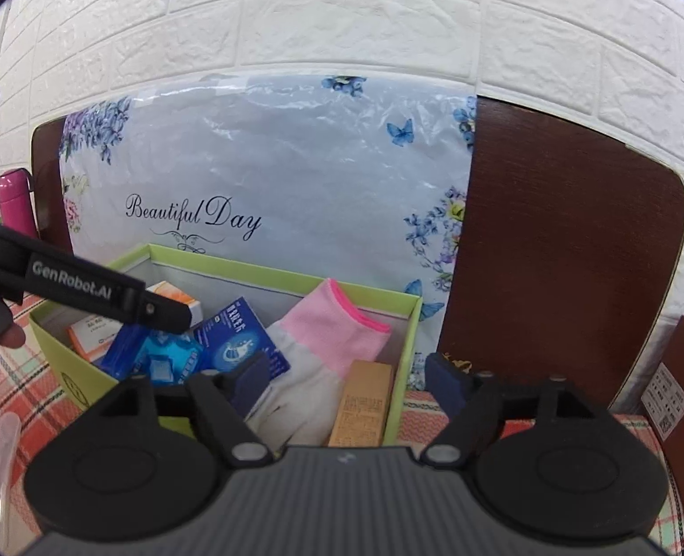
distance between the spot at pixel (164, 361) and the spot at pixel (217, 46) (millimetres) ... 267
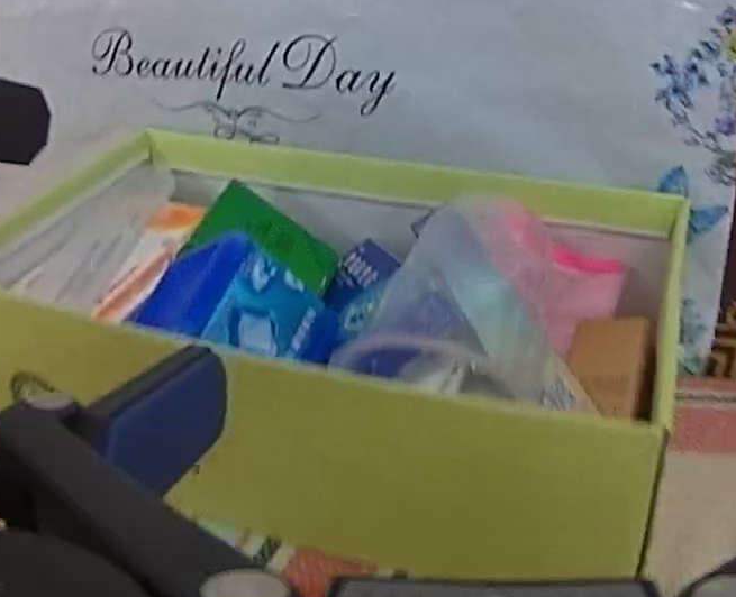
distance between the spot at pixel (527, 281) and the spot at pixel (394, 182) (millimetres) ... 89
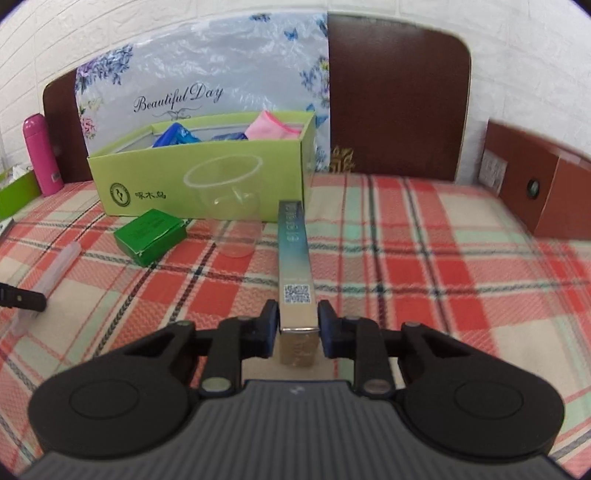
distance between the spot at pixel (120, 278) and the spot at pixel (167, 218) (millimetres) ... 80
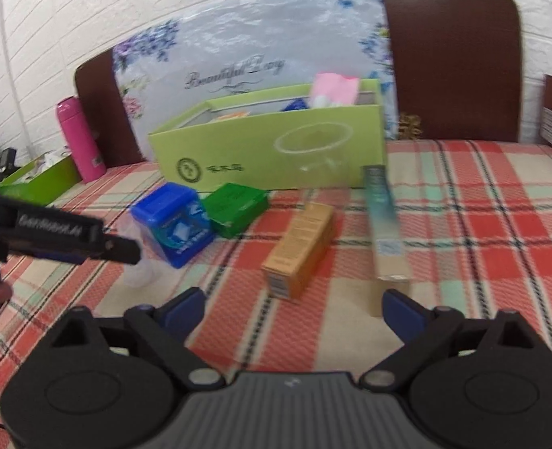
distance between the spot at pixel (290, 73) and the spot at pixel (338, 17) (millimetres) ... 112
